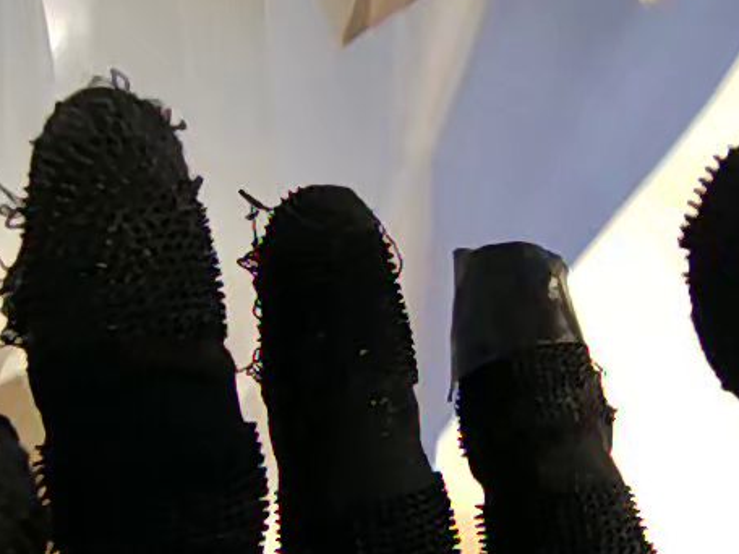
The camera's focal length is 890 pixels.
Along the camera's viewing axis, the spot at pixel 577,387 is 5.0 inches out.
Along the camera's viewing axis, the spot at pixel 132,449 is 3.5 inches out.
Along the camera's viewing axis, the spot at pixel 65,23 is 8.4 inches out.
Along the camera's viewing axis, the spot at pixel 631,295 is 20.7 inches out.
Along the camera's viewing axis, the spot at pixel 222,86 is 9.8 inches out.
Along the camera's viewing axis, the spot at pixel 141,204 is 3.6 inches out.
